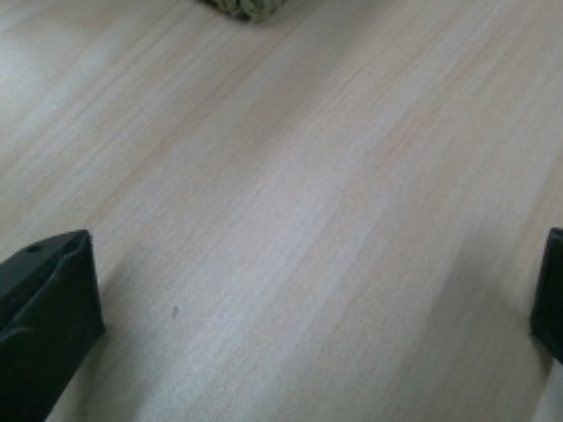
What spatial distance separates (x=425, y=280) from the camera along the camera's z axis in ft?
0.34

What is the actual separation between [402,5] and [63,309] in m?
0.14

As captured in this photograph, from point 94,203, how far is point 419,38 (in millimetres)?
108

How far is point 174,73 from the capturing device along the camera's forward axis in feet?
0.43

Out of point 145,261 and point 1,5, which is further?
point 1,5

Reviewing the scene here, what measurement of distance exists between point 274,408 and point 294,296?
0.02 metres

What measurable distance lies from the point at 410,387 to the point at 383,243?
33 millimetres

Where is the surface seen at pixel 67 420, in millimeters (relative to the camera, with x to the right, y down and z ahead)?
(-39, 39, 80)

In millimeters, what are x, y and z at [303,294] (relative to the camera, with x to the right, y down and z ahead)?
(5, 19, 101)

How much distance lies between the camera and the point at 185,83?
129mm

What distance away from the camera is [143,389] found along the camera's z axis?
90 mm

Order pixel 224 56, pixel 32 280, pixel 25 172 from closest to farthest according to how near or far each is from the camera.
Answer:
pixel 32 280 → pixel 25 172 → pixel 224 56

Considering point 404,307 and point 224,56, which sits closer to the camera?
point 404,307

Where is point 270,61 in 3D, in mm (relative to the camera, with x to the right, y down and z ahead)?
(-3, -45, 134)

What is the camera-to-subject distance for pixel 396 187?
115 mm

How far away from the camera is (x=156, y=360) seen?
9.3cm

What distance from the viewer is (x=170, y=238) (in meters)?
0.11

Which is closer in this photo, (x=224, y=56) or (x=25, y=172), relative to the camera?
(x=25, y=172)

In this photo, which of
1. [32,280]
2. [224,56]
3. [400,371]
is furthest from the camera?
[224,56]

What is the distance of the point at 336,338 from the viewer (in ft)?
0.32

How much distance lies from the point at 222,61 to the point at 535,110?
0.09m

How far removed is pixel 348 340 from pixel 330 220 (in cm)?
2.9

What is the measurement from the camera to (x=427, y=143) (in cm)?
12.2
